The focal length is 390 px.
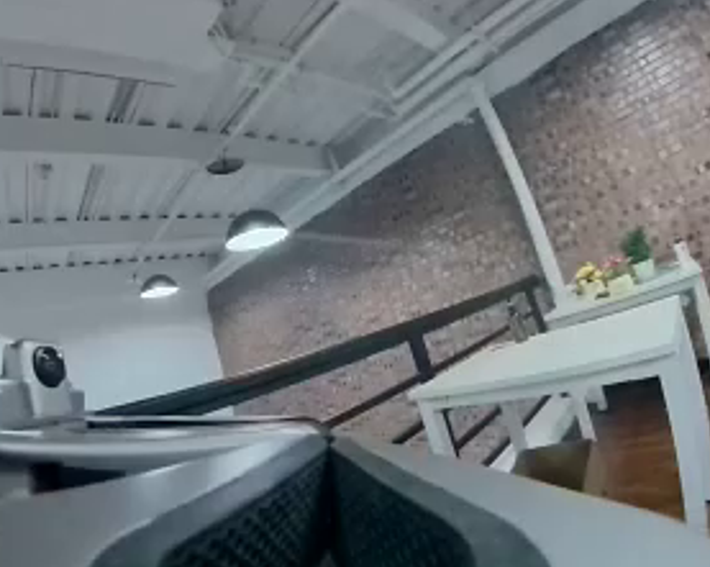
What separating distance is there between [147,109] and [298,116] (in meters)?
1.35

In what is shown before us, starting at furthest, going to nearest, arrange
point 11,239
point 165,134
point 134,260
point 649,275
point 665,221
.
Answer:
point 134,260
point 11,239
point 165,134
point 665,221
point 649,275

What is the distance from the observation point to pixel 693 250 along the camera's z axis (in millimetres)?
2012

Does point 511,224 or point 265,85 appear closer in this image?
point 265,85

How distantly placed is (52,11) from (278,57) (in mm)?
1383

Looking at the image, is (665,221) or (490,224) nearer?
(665,221)

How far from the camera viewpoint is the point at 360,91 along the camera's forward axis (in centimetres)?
273.2

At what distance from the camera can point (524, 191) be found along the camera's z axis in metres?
2.61

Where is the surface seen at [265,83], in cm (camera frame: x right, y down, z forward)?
(-58.6, -131.6, 231.0)

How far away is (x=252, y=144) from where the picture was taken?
3374 mm

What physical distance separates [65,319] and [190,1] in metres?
4.95

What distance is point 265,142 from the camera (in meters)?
3.48

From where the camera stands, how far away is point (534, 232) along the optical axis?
2.61 m

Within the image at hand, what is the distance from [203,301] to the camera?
6091 mm

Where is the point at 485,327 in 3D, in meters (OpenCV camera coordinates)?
(1.083, 0.369, 3.152)

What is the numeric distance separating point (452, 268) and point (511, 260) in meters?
0.54

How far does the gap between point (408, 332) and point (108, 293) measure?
205.20 inches

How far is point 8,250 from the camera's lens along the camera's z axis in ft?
10.57

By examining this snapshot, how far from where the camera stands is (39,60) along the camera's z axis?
1.40m

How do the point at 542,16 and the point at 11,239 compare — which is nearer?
the point at 542,16

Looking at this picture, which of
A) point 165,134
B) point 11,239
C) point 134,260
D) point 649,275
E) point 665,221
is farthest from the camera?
point 134,260

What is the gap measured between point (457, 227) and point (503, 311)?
792 mm

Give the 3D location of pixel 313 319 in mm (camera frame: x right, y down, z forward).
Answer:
(-496, 439, 4684)
